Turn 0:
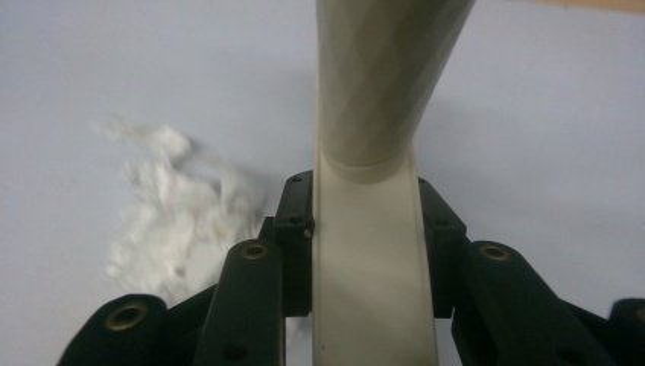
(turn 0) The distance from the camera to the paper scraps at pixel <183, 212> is 20 cm.
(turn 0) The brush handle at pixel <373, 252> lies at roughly 8 cm from the camera.
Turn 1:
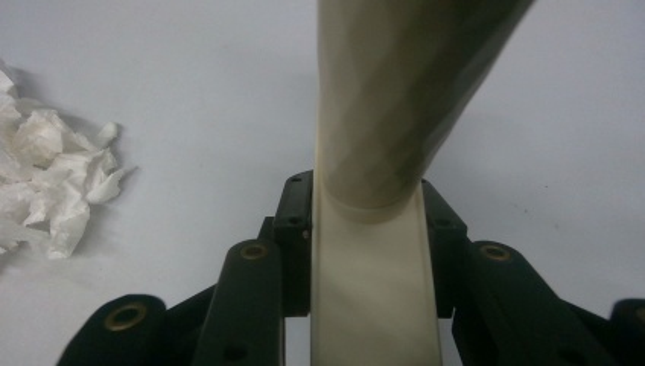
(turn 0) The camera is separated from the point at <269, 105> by 23 cm.
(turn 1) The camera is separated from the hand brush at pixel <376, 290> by 7 cm.
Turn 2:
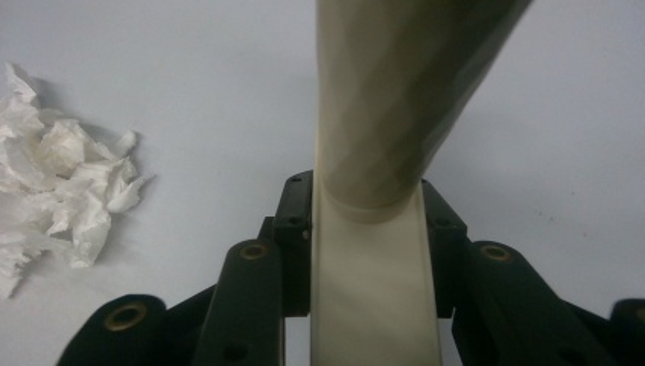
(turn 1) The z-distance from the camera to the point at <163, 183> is 19 cm.
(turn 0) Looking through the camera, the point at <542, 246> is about 17 cm away.
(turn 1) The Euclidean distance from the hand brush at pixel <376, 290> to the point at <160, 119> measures 18 cm.
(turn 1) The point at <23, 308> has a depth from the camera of 16 cm.
